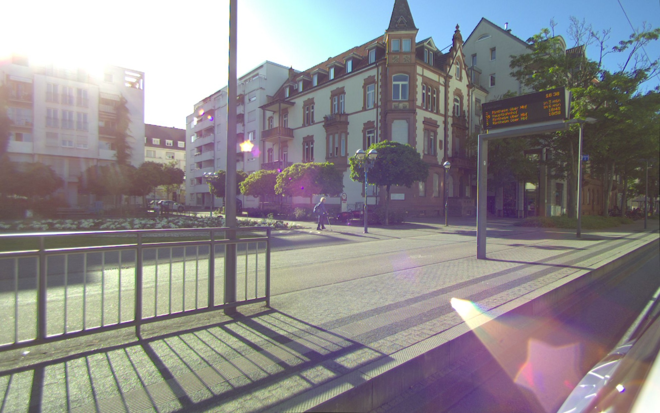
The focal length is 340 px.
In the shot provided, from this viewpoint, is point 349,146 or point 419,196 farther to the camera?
point 349,146

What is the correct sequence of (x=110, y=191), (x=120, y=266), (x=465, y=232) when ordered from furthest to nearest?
1. (x=110, y=191)
2. (x=465, y=232)
3. (x=120, y=266)

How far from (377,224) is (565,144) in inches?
474

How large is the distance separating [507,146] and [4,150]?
173 feet

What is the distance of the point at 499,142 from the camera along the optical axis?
31396 millimetres

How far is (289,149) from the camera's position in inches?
1630

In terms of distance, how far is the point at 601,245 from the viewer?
31.9 feet

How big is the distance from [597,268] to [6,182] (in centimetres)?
3244

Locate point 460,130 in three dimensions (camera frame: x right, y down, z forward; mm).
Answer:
(13654, -7010, 34663)

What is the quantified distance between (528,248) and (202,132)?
6035cm

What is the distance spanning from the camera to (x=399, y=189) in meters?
30.1

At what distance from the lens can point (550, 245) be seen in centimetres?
1005

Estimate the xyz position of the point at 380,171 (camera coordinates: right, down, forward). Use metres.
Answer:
(3.34, -1.81, 20.85)

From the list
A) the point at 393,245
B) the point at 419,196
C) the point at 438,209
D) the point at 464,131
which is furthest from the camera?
the point at 464,131

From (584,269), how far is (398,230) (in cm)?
1142

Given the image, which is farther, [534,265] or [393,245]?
[393,245]

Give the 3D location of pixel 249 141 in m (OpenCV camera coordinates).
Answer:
(-10.91, -8.37, 49.06)

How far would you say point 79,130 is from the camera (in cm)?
4187

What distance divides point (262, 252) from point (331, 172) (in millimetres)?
17397

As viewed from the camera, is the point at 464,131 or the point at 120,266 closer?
the point at 120,266

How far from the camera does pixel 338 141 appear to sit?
33.8m

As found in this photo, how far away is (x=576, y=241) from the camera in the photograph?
11.2 meters

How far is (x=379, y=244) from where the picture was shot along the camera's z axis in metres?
11.3
